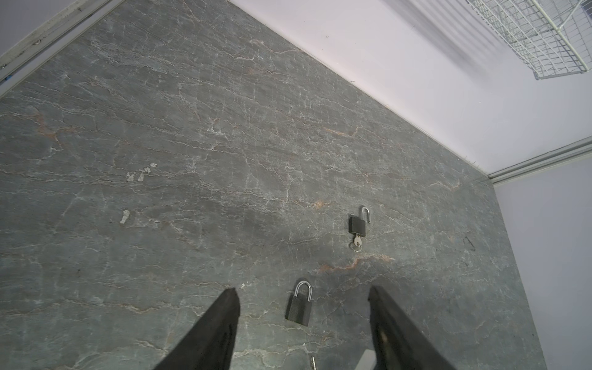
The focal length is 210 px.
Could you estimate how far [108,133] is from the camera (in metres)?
0.269

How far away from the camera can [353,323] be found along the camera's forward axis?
324 mm

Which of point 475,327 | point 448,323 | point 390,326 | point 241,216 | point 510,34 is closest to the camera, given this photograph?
point 390,326

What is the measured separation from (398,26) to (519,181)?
26.22 inches

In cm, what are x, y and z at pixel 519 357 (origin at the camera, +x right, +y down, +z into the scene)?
(50.0, 37.4, 47.3)

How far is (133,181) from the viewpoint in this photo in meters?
0.262

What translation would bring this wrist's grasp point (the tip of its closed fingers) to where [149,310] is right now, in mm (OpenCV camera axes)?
(-163, 80, 131)

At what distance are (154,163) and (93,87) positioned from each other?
12.6 centimetres

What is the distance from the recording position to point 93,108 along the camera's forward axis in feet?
0.892

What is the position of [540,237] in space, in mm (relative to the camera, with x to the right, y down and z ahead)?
(716, 154, 617)

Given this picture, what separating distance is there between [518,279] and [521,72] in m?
0.527

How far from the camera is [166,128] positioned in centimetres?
30.3

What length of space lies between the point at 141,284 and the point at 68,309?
2.21 inches

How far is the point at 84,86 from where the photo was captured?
27.6 centimetres

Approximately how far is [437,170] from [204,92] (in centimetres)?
62.6

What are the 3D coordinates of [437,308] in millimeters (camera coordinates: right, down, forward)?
(274, 235, 413)

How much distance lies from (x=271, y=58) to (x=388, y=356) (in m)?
0.507

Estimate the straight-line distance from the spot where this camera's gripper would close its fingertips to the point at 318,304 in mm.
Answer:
249

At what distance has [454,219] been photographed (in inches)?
21.80

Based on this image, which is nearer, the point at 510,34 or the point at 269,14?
the point at 510,34

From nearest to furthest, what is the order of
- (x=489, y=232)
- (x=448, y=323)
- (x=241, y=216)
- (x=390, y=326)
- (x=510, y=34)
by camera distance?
(x=390, y=326)
(x=241, y=216)
(x=510, y=34)
(x=448, y=323)
(x=489, y=232)

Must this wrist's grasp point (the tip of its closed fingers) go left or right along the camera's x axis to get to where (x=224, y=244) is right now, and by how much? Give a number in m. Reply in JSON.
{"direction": "left", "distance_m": 0.102}

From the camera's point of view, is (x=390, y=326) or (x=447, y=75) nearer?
(x=390, y=326)

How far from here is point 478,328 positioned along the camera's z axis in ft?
1.461

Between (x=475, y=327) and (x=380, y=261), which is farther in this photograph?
(x=475, y=327)

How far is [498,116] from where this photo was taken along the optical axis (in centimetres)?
60.7

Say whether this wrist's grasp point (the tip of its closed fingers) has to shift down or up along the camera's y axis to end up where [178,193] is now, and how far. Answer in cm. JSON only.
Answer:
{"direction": "up", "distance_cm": 3.6}
